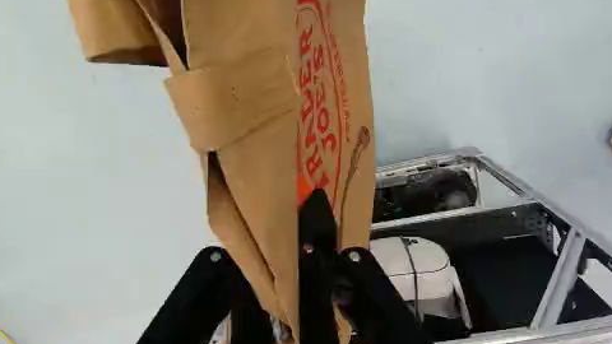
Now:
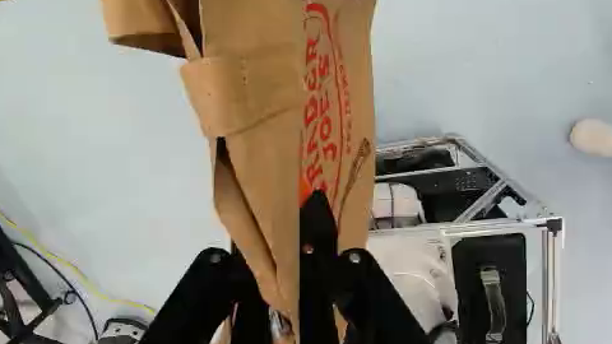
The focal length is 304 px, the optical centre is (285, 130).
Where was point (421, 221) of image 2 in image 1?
[458, 304]
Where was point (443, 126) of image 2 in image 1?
[453, 134]
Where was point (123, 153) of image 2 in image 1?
[47, 193]
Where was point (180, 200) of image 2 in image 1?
[126, 248]
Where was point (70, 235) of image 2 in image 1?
out of view
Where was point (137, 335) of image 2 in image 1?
out of view
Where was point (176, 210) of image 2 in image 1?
[123, 261]
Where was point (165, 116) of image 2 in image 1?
[96, 143]
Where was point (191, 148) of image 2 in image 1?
[134, 182]
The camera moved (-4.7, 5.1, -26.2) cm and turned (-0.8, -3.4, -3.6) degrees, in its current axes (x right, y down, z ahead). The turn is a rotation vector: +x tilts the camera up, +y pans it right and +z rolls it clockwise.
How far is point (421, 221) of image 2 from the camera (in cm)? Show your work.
Same point in image 1: (458, 304)
Lens distortion: small
Without the rotation = (458, 304) rotated by (0.8, 3.4, 3.6) degrees = (470, 316)
Disparity in y = 316 - 221 = 95 px
Pixels from centre = 316 - 130 = 186 px
Depth = (focal length * move down - pixels from centre * move ahead) / disparity = (304 * 5.1 - 186 * (-26.2)) / 95 = (1550.4 - (-4873.2)) / 95 = 6423.6 / 95 = 67.6 cm
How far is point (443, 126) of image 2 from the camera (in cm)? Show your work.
Same point in image 1: (453, 134)
Lens distortion: small
Without the rotation = (453, 134) rotated by (0.8, 3.4, 3.6) degrees = (477, 141)
Disparity in x = 477 - 443 = 34 px
Pixels from centre = 477 - 285 = 192 px
Depth = (focal length * move right - pixels from centre * move ahead) / disparity = (304 * (-4.7) - 192 * (-26.2)) / 34 = (-1428.8 - (-5030.4)) / 34 = 3601.6 / 34 = 105.9 cm
